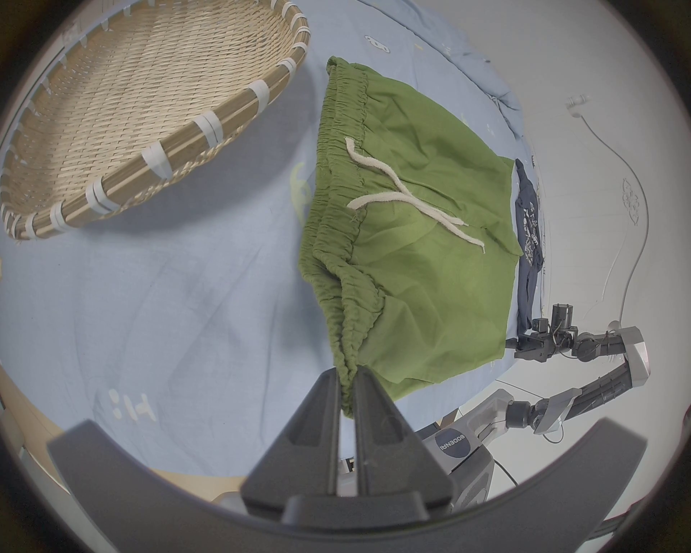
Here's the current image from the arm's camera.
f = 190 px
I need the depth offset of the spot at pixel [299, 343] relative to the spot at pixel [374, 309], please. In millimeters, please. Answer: approximately 29 millimeters
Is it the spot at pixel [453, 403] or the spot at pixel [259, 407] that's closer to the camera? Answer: the spot at pixel [259, 407]
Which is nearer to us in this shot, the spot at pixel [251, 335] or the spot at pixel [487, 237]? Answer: the spot at pixel [251, 335]
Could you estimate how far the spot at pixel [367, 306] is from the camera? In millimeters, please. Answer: approximately 115 millimeters
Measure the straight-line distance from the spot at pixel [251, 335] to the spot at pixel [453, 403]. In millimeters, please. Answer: approximately 351 millimeters
